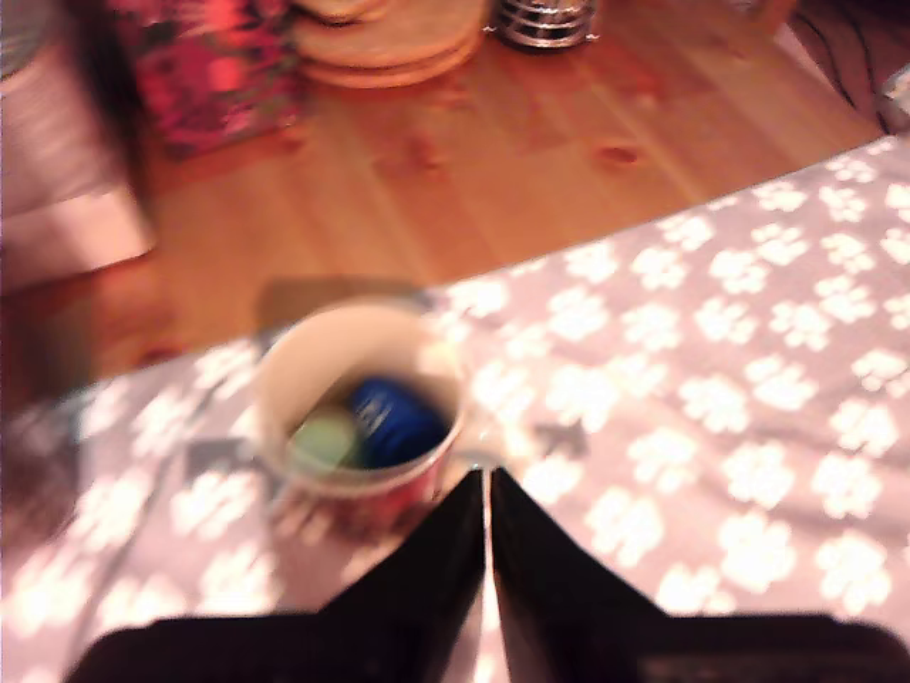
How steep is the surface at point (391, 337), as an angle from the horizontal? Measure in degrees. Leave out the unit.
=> 81
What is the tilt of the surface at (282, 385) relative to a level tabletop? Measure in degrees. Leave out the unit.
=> 82
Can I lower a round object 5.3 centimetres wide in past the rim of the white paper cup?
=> Yes.
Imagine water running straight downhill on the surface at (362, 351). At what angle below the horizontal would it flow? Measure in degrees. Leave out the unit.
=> 84
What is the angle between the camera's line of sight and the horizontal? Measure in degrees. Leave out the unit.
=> 55
